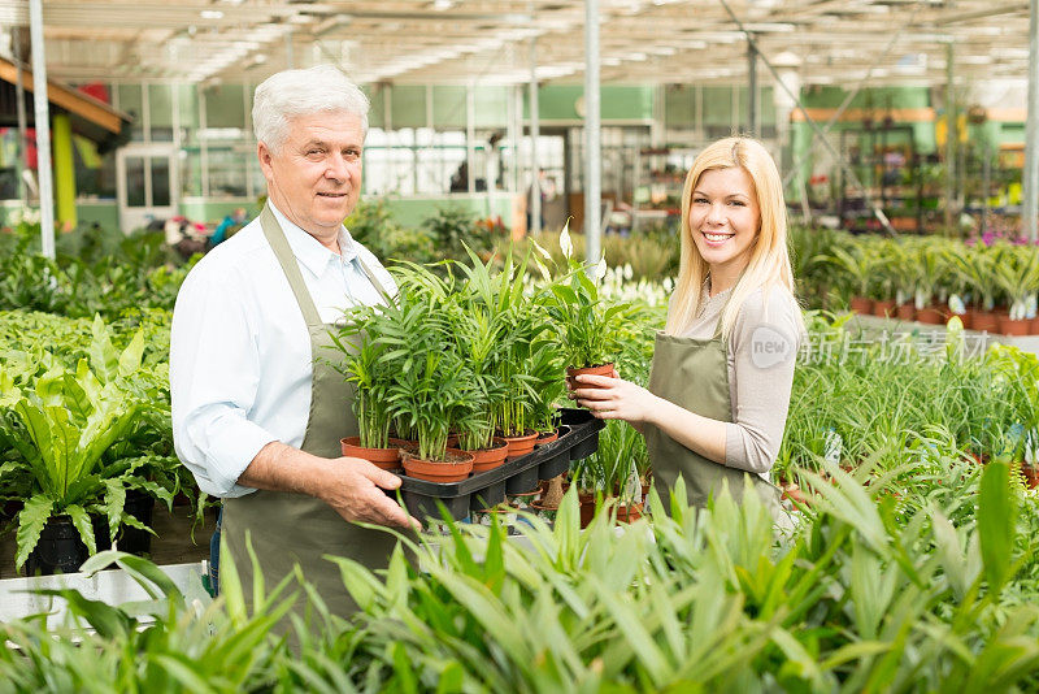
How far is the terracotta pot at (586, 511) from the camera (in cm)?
317.0
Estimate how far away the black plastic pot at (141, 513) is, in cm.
330.9
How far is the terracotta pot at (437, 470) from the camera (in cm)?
187.6
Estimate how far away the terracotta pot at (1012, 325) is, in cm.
634.8
